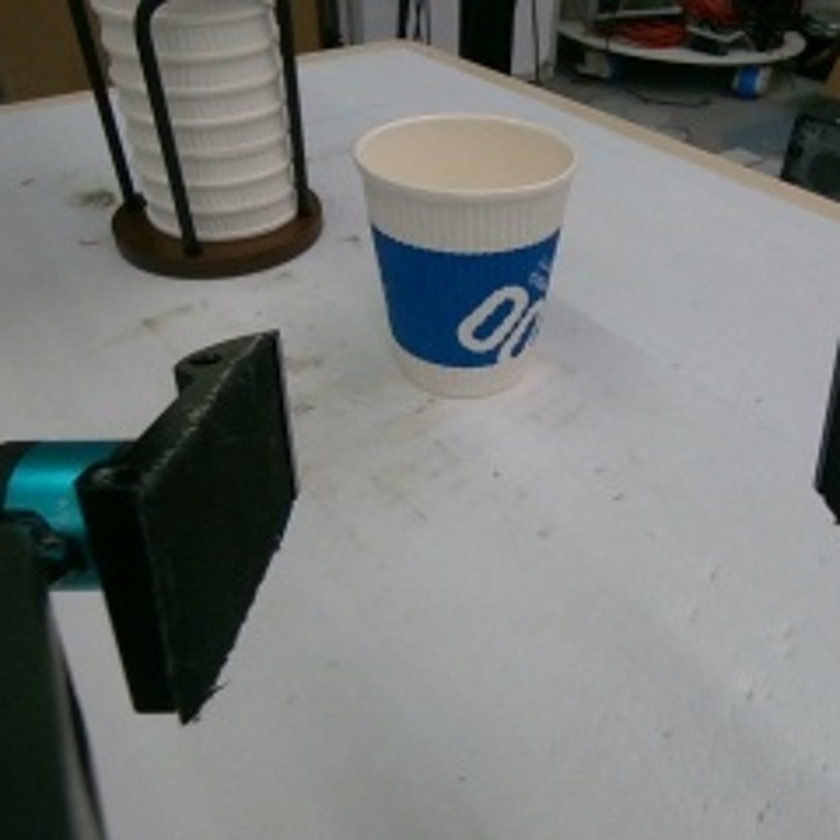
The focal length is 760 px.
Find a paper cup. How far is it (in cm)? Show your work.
Position in the image: (467, 173)
Endpoints: (465, 117), (465, 393)
Size in pixels = 393 - 117 = 276 px
Real size: about 11.1 cm
Depth = focal length * real size / size in pixels = 760 * 11.1 / 276 = 30.6 cm
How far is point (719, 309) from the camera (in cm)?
37.3
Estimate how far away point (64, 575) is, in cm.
7.7
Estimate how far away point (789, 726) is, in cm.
20.6
